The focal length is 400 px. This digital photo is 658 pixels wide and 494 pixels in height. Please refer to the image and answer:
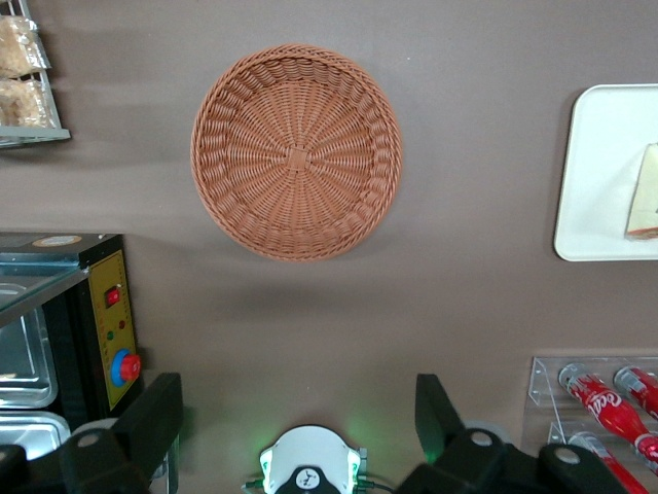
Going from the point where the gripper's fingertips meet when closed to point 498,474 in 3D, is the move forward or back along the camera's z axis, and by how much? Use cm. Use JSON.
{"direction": "back", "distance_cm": 7.0}

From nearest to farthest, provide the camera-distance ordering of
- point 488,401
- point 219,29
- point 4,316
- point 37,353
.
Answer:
point 4,316
point 219,29
point 37,353
point 488,401

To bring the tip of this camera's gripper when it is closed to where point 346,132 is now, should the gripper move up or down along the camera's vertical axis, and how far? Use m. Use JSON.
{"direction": "up", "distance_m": 0.227}

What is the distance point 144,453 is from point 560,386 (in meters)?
0.78

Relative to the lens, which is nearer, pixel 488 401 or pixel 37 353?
pixel 37 353

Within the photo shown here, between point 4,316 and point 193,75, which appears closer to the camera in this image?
point 4,316

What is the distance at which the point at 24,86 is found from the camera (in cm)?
53.8

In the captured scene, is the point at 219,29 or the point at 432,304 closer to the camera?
the point at 219,29

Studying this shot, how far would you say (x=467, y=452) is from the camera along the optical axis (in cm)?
9.9

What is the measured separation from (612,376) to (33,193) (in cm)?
101.9

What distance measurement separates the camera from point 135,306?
0.67m

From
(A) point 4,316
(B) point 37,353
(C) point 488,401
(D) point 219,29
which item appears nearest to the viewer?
(A) point 4,316

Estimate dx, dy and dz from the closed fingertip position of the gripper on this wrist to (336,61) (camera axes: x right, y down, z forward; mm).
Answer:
(19, -299, 350)

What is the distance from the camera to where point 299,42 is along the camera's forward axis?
1.837 feet

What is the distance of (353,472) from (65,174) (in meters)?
0.71

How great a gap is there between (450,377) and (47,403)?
65.2 cm

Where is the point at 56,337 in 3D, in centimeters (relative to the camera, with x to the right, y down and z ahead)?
(-38.9, 11.9, 55.9)

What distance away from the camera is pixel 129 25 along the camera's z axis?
0.55m

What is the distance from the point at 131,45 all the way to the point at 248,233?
1.017 ft

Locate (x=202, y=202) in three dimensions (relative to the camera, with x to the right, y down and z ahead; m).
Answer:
(-0.204, -0.079, 0.627)

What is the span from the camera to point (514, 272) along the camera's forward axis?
0.66 meters

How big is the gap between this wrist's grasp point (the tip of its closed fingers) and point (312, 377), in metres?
0.57

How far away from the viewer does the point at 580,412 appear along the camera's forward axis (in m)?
0.73

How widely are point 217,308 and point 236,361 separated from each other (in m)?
0.11

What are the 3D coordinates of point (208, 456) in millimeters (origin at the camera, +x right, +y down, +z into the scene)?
(-237, 391, 760)

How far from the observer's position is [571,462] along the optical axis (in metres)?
0.09

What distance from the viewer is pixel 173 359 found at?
0.70m
